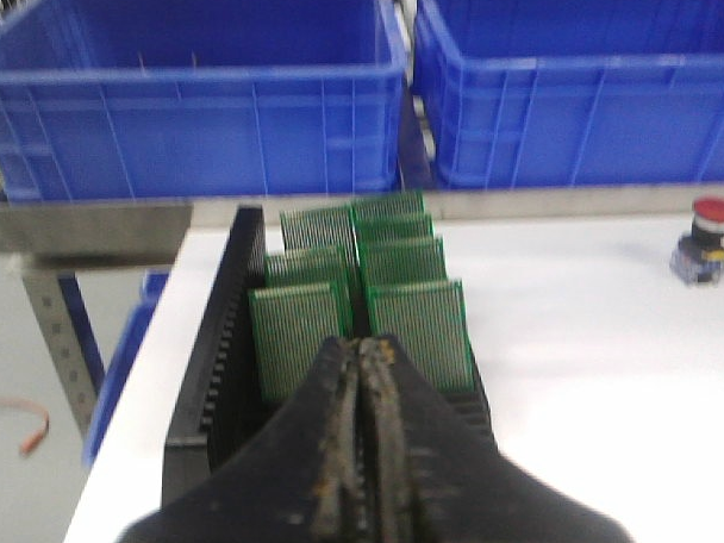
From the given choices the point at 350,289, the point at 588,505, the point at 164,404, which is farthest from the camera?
the point at 350,289

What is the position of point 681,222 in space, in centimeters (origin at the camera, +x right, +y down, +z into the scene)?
(34.0, -5.3, 63.2)

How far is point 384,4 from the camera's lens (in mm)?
652

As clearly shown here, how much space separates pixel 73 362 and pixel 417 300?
0.67 meters

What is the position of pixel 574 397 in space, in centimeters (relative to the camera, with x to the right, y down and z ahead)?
(15.5, 9.1, 43.7)

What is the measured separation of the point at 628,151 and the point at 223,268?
1.431 feet

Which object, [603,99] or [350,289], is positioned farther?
[603,99]

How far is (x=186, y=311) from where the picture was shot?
0.50 meters

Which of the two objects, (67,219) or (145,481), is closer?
(145,481)

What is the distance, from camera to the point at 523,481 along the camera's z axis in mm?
65

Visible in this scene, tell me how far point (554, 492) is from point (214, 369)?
0.28 m

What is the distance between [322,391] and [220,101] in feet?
1.58

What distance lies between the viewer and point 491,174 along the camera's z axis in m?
0.61

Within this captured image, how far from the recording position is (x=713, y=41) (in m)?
0.78

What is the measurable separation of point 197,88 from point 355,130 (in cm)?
14.9

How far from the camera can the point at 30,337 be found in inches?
56.84

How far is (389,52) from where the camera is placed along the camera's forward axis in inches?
21.87

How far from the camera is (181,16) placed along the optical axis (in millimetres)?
759

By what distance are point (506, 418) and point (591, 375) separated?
8.2 cm

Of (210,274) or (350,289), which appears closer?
(350,289)

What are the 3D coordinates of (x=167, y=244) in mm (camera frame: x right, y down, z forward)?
(-207, -29, 622)

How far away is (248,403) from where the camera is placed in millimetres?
379

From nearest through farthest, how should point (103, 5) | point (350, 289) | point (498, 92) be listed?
point (350, 289) → point (498, 92) → point (103, 5)
